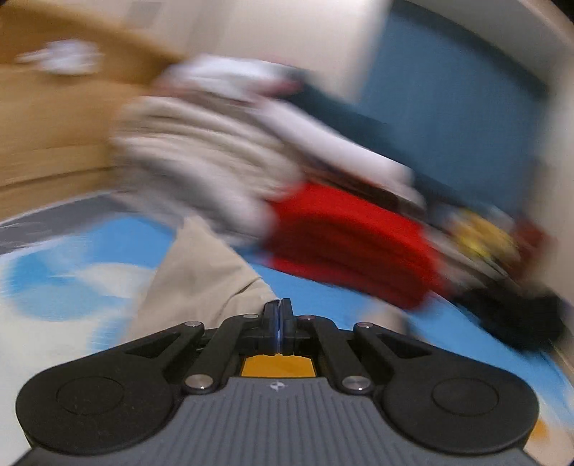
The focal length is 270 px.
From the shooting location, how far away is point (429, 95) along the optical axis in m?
1.521

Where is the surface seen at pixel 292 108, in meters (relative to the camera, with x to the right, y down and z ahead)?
(0.040, -0.432, 0.817)

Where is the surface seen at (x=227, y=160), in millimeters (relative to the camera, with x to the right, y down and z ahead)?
(-156, -230, 751)

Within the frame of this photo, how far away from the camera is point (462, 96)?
56.91 inches

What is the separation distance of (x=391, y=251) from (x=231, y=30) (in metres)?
1.325

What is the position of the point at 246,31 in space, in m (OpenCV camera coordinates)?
(-0.175, -1.074, 1.066)

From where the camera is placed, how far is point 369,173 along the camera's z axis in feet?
2.476

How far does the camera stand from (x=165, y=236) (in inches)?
29.06

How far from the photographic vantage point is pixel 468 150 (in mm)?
1564

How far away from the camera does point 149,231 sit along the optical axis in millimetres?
731

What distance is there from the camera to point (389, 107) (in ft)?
5.333

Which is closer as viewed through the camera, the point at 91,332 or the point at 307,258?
the point at 91,332

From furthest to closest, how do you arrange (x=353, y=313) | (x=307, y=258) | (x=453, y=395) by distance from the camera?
(x=307, y=258), (x=353, y=313), (x=453, y=395)

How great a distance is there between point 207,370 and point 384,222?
0.713 meters

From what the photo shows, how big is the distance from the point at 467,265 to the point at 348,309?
0.919 metres

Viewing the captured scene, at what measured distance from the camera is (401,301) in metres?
0.751

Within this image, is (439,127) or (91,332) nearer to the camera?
(91,332)

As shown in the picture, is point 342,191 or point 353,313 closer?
point 353,313

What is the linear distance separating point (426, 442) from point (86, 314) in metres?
0.512

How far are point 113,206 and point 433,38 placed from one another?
2293mm

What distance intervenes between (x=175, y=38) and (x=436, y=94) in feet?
5.700

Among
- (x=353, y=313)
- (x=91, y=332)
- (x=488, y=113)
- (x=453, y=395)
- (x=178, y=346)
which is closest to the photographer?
(x=453, y=395)

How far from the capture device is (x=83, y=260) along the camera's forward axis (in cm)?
49.1
